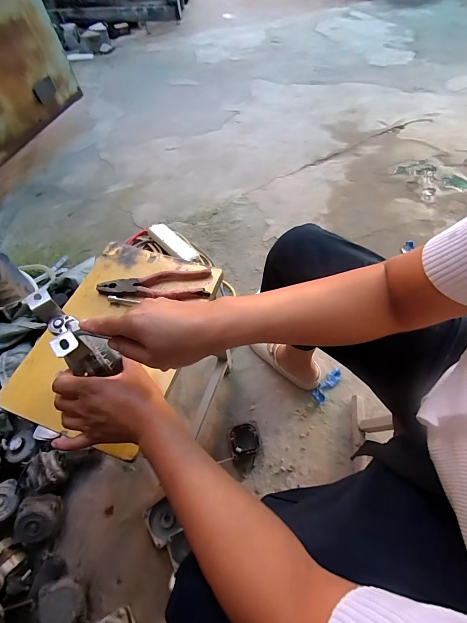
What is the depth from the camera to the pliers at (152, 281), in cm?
54.6
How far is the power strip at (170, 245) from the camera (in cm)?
118.5
